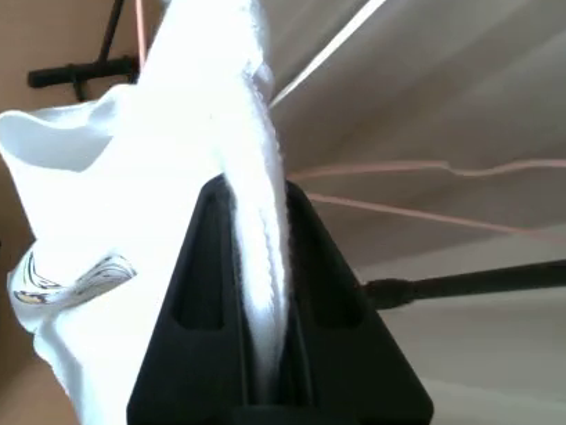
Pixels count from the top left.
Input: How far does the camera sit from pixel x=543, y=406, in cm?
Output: 74.9 cm
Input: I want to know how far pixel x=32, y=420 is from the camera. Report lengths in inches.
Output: 37.0 in
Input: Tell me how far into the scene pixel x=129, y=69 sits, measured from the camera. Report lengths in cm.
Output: 120.9 cm
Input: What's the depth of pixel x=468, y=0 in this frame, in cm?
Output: 60.4 cm
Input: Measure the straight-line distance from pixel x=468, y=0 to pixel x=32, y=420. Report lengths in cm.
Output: 114.2 cm
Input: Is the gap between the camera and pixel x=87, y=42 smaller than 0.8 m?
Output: no
